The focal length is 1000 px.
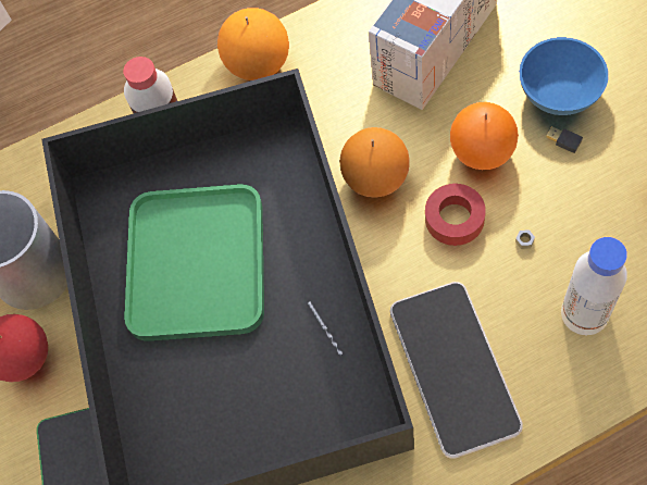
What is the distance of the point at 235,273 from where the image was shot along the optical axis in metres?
0.976

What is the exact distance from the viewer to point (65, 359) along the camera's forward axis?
960mm

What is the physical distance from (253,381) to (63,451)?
18.3 centimetres

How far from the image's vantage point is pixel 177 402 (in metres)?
0.928

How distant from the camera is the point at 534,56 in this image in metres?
1.029

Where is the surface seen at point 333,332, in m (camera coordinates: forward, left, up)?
(0.943, -0.009, -0.085)

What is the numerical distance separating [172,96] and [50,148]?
0.129 m

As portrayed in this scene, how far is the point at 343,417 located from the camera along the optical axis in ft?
2.975

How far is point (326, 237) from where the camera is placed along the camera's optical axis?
98.7 cm

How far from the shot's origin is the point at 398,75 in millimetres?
1013

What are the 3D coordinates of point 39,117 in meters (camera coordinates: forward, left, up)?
(1.860, 0.524, 0.230)

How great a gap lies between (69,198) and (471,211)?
0.400m

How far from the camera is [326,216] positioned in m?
0.997

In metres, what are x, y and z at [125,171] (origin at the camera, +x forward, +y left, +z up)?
(1.042, 0.205, 0.074)

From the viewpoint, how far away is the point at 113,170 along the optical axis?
104.3 cm

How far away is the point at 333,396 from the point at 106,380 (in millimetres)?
212

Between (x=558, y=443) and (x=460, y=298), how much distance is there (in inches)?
6.32

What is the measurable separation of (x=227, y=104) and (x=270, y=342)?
0.800ft
